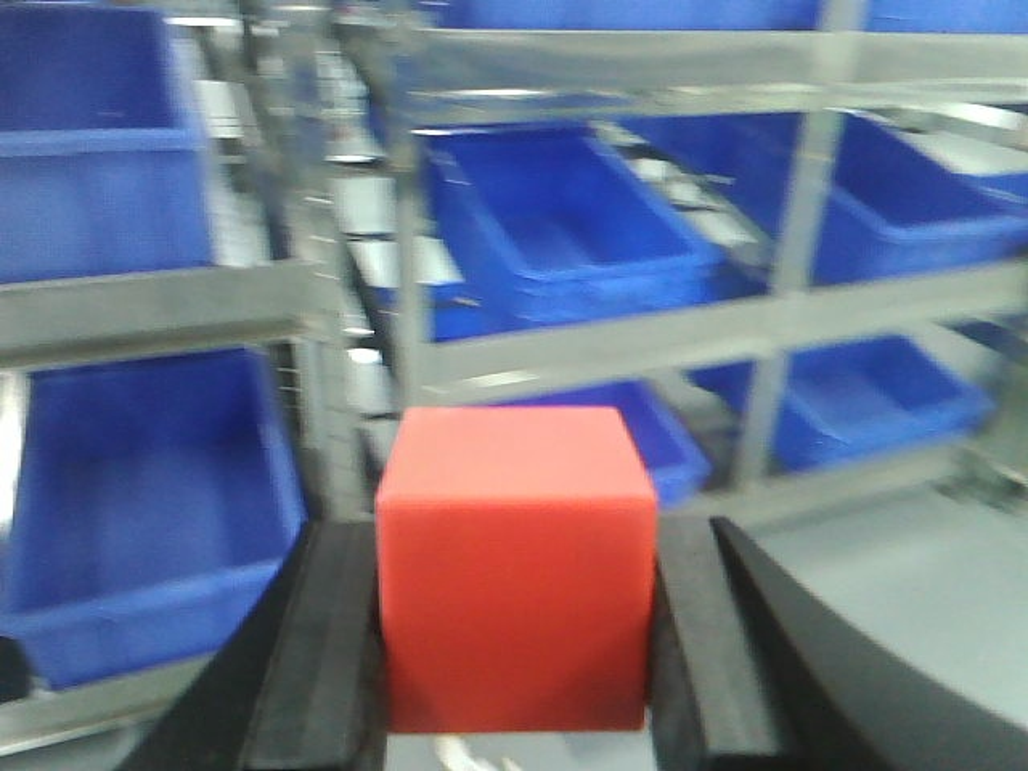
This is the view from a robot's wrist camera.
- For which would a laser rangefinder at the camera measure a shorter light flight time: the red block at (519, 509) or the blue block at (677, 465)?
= the red block
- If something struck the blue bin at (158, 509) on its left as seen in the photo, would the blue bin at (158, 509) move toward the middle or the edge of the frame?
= the middle
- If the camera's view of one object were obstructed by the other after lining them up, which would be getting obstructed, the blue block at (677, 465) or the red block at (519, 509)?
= the blue block
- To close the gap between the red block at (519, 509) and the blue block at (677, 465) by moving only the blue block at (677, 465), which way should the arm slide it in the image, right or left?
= left
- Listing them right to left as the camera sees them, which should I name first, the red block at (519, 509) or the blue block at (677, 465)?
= the blue block
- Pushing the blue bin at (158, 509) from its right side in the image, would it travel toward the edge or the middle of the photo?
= the edge
